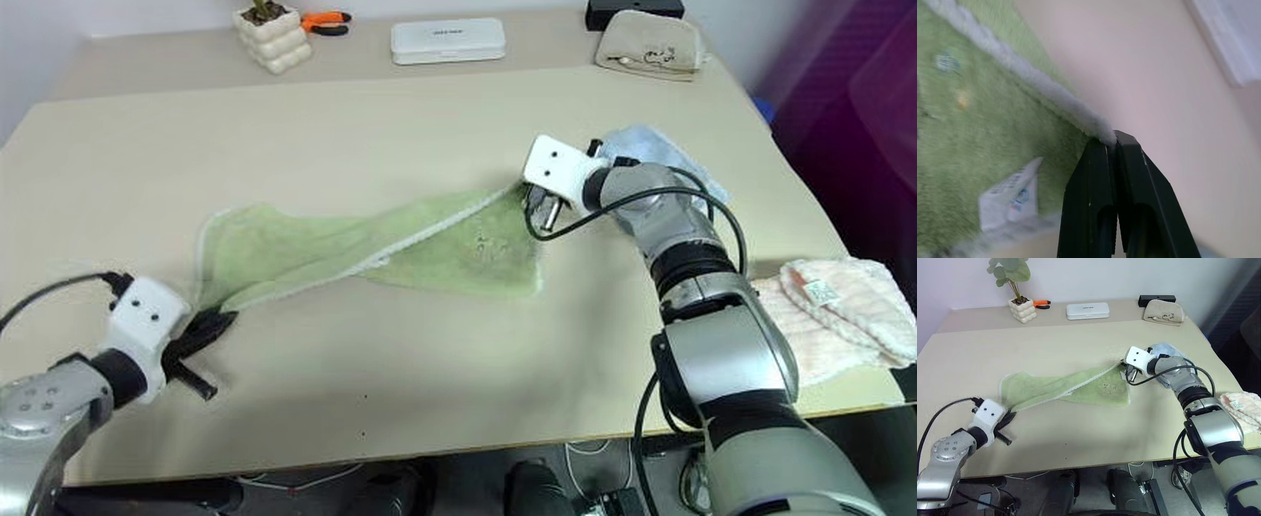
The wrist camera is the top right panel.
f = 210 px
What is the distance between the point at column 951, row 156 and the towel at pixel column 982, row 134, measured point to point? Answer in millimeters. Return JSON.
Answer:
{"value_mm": 17}
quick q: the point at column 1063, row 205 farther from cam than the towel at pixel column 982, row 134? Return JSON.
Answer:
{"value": false}
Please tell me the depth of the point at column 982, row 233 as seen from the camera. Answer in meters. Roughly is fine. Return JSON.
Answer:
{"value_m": 0.09}
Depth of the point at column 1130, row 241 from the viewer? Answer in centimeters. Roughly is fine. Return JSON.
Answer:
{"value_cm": 6}
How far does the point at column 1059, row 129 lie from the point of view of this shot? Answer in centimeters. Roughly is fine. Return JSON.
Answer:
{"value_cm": 10}
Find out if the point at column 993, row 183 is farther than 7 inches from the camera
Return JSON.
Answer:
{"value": false}
